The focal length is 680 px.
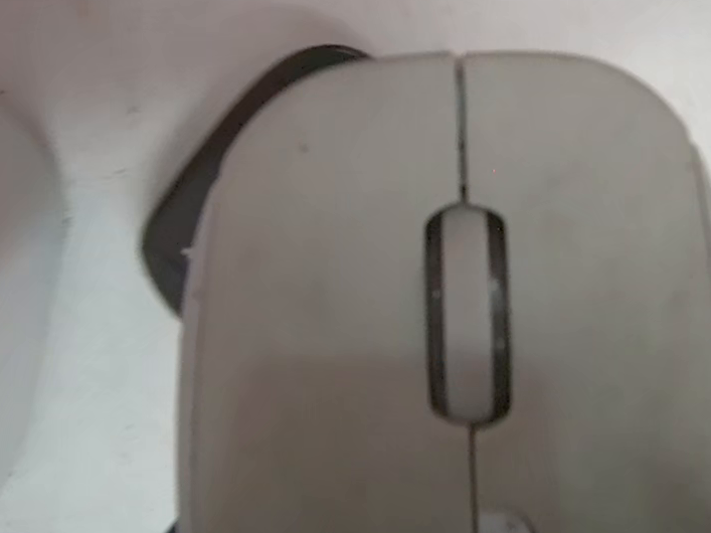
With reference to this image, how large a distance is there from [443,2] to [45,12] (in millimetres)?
129

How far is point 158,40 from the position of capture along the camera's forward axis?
0.740 feet

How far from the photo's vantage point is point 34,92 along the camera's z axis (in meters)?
0.23

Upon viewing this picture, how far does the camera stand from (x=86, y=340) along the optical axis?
25.0 centimetres

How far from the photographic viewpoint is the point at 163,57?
8.92 inches

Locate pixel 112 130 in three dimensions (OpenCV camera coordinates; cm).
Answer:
(-7.8, -4.4, 23.4)

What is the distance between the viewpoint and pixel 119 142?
23.4cm

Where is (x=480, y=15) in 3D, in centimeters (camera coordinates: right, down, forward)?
(4.1, -7.8, 21.1)

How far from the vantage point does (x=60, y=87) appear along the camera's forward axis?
0.23m

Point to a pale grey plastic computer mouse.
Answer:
[335,332]

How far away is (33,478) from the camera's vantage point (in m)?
0.26

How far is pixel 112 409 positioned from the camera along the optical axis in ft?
0.84
